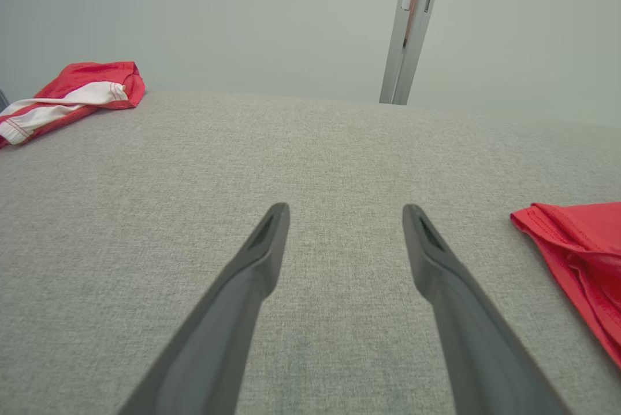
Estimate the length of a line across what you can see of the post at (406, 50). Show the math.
Actual span ≈ 7.6 cm
Endpoints: (389, 46), (419, 53)
Apparent span = √((419 − 389)² + (53 − 46)²) = 31 px
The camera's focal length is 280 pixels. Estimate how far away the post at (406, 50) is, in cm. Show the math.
Distance from the camera = focal length × actual span / apparent span = 280 × 7.6 / 31 = 68.6 cm
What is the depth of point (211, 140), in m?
0.287
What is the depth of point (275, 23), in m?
0.611
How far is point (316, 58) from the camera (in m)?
0.661
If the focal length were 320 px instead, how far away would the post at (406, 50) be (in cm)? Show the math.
Distance from the camera = focal length × actual span / apparent span = 320 × 7.6 / 31 = 78.5 cm
